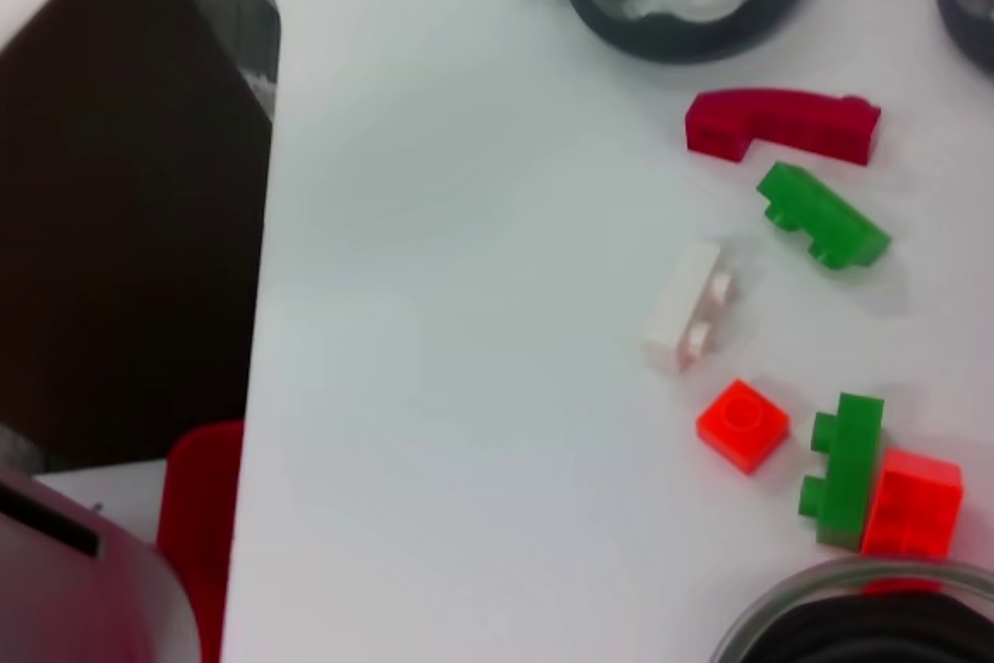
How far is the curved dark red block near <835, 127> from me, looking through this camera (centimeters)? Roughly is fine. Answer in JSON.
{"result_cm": 28}

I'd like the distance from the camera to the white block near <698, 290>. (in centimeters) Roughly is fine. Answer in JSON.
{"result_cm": 26}

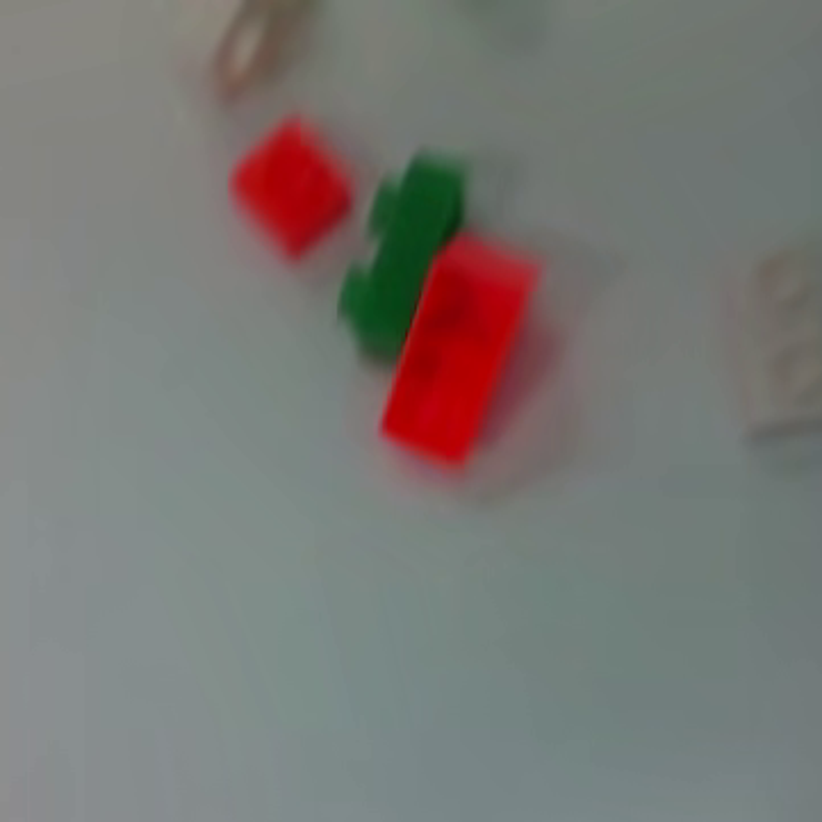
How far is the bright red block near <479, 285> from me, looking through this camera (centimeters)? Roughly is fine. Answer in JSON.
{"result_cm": 23}

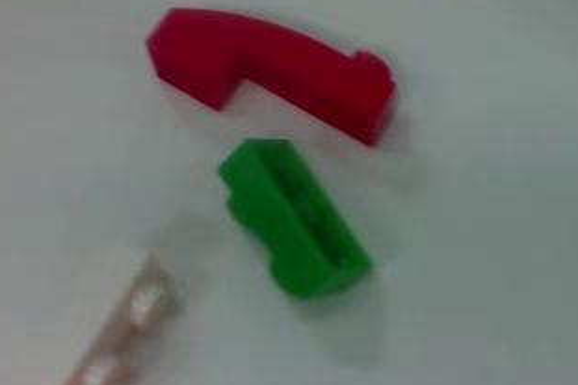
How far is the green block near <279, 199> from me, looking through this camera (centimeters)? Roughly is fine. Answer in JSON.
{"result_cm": 21}

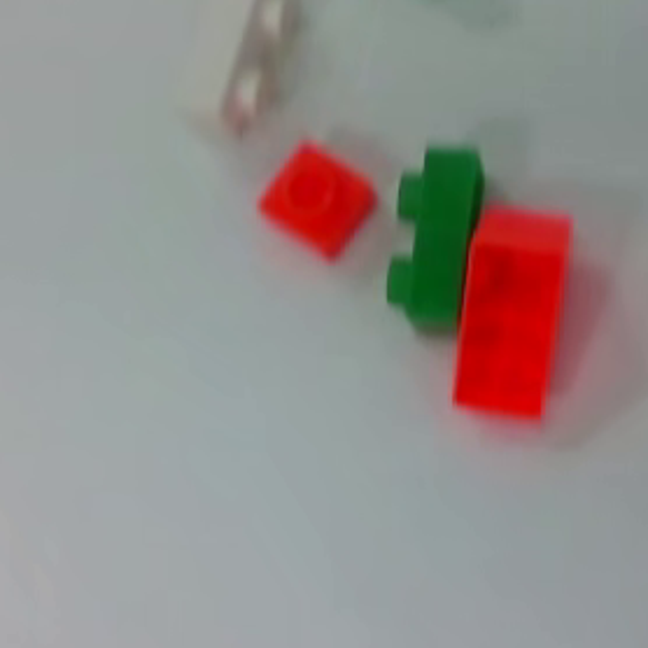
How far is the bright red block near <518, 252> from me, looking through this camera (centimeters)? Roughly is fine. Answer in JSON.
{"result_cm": 24}

